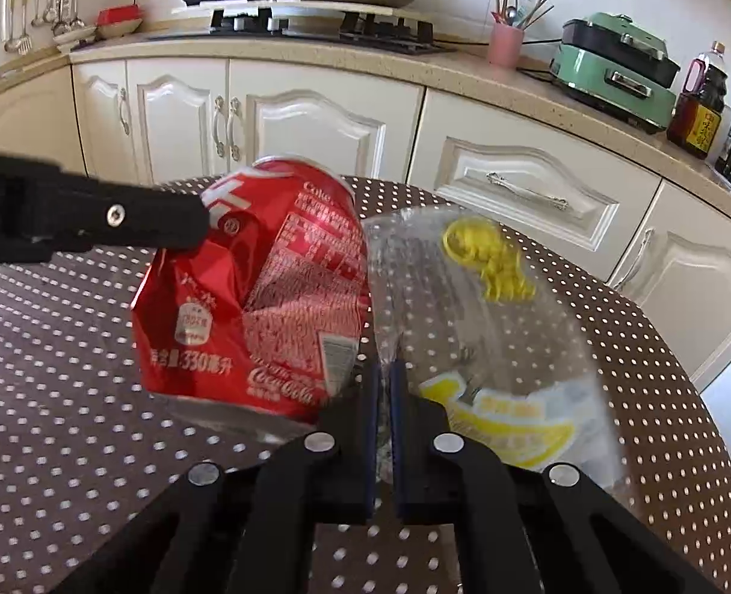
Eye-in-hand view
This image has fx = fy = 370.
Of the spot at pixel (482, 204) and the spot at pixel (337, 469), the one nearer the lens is the spot at pixel (337, 469).
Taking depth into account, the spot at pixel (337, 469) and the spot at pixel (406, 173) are 59.5 cm apart.
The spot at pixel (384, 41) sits 66.7 cm from the camera.
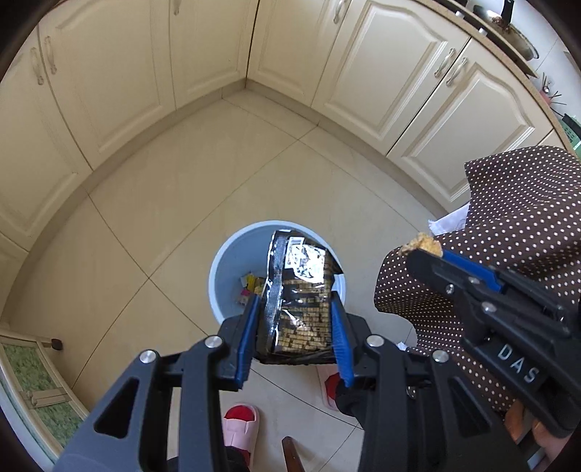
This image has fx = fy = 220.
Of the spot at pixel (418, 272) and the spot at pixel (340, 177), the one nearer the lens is the spot at pixel (418, 272).
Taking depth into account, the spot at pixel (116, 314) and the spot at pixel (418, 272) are 73.4 cm apart.
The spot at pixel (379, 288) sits 40.1 cm from the camera.
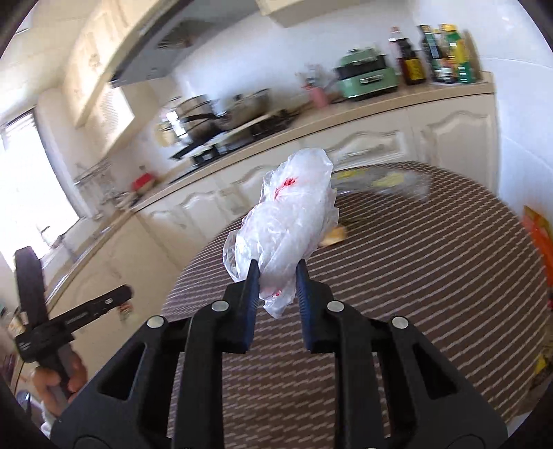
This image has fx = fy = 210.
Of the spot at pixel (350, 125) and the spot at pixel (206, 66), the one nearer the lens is the spot at pixel (350, 125).
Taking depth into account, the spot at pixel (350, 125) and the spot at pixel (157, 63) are 124.1 cm apart.
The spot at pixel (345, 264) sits 24.3 cm from the camera.
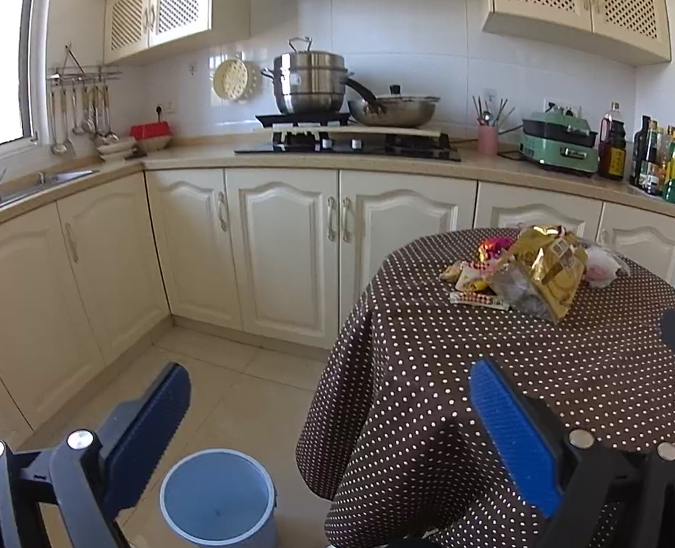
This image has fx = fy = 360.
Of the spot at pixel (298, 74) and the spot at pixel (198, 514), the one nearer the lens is the spot at pixel (198, 514).
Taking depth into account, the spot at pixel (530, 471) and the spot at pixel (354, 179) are 100.4 cm apart.
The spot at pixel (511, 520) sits 25.0 cm from the camera.
